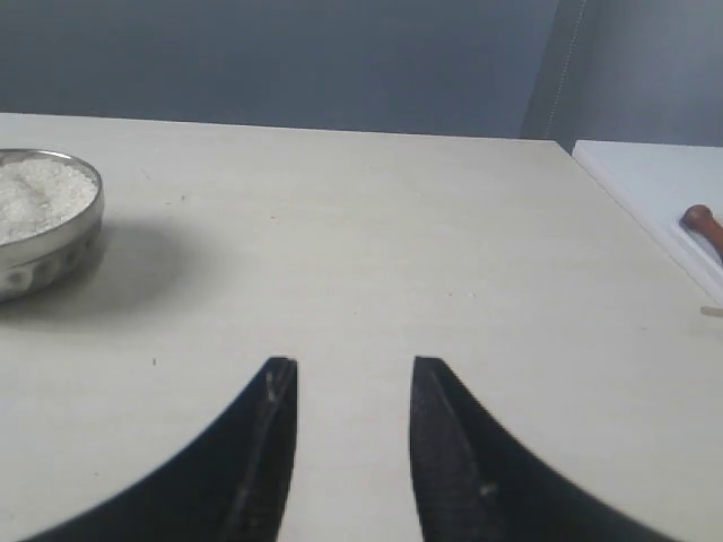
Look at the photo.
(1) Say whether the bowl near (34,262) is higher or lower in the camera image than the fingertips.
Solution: higher
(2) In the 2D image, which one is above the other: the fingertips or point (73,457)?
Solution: the fingertips
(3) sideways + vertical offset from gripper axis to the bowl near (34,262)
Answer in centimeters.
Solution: left by 19.6 cm, down by 5.7 cm
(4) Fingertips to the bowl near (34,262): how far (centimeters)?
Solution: 30.1 cm
